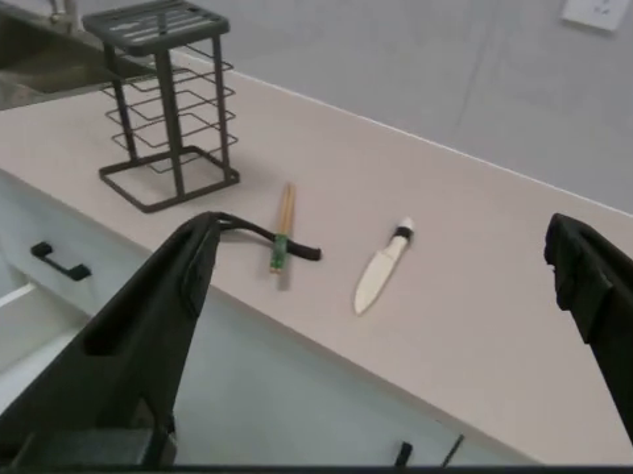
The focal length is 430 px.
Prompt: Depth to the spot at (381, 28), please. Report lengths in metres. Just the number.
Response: 0.866

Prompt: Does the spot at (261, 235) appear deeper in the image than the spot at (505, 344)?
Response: Yes

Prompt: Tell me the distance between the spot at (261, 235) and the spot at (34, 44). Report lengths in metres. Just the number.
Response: 1.133

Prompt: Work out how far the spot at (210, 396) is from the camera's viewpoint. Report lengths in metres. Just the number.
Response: 0.628

